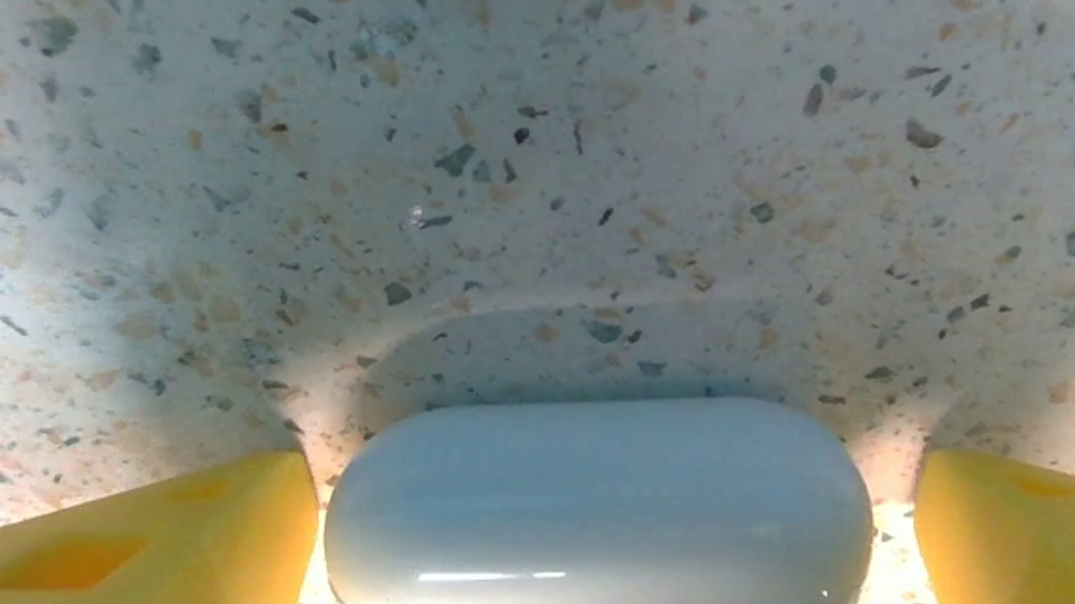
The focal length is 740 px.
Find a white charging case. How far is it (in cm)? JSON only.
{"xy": [668, 528], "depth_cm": 7.4}
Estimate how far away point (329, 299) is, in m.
0.079
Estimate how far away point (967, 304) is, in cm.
8.0
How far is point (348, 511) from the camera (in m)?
0.076
